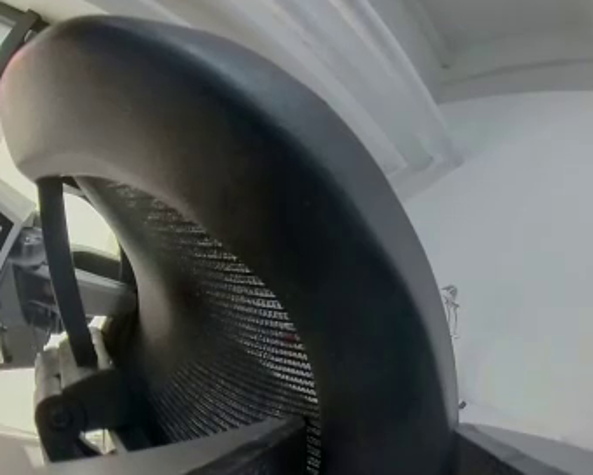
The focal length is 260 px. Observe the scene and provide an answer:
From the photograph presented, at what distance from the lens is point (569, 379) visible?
46.7 cm

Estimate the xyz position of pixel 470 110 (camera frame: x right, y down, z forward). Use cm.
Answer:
(92.6, -79.2, 129.0)

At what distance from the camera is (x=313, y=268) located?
78mm

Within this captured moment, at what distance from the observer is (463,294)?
0.92 meters

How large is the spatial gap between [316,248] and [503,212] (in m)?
1.21

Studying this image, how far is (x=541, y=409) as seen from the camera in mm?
495

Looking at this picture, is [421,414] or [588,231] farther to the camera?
[588,231]

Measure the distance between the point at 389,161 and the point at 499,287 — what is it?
38.26 inches

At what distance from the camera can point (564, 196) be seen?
2.364ft

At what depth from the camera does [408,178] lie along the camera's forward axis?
4.711ft

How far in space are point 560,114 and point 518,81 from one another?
470 mm

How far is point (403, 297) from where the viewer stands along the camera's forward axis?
2.76 inches

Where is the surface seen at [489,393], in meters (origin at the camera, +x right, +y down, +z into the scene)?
(0.678, 0.555, 0.665)

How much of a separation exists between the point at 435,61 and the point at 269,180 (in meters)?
2.30

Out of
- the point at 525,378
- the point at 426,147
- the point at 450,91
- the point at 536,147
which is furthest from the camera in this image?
the point at 450,91

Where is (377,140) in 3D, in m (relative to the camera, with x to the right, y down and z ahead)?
(0.406, -0.534, 1.384)

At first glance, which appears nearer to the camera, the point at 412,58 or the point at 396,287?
the point at 396,287

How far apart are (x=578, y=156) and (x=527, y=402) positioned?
1059 mm

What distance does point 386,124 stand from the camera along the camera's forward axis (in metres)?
1.25

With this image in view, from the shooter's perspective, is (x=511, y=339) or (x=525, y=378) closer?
(x=525, y=378)

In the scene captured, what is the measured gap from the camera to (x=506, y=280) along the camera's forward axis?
2.609 feet

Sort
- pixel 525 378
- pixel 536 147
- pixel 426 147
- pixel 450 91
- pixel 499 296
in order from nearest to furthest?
pixel 525 378
pixel 499 296
pixel 536 147
pixel 426 147
pixel 450 91

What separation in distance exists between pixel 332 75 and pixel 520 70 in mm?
1237
